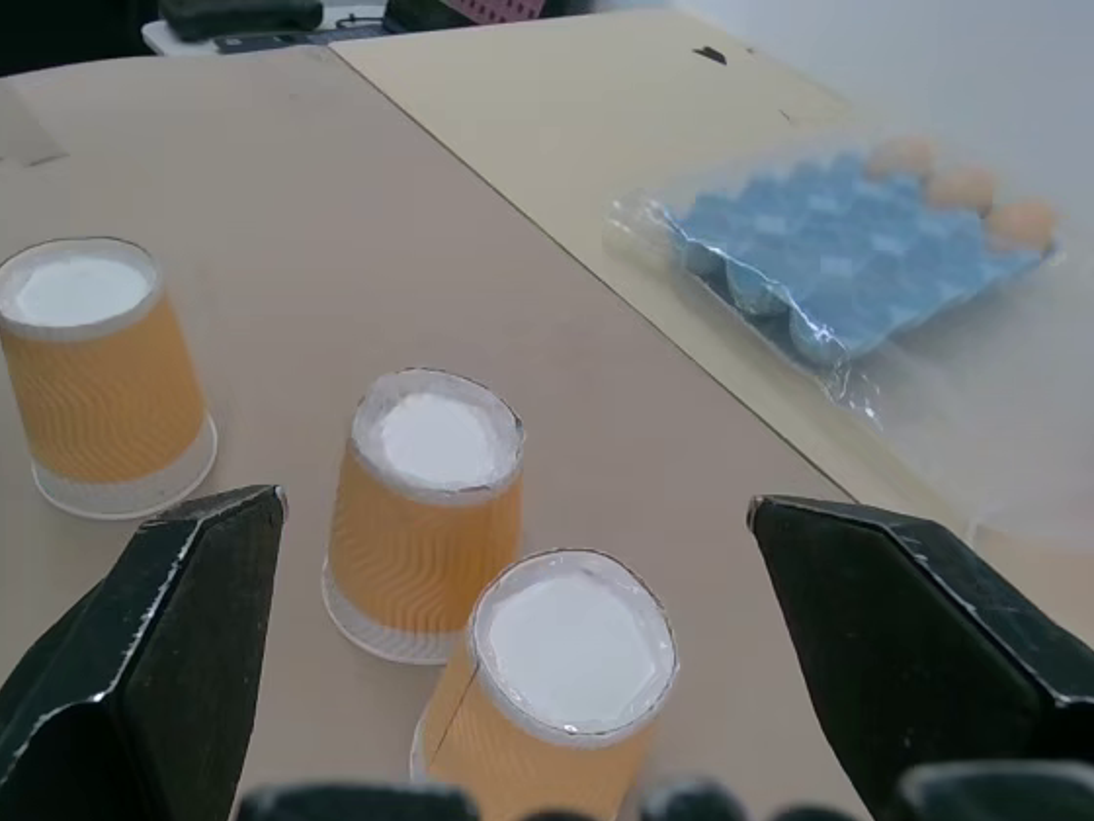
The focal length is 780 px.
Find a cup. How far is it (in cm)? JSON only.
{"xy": [426, 509], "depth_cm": 22.1}
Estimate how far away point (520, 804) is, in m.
0.197
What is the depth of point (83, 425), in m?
0.262
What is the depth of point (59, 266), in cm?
25.8
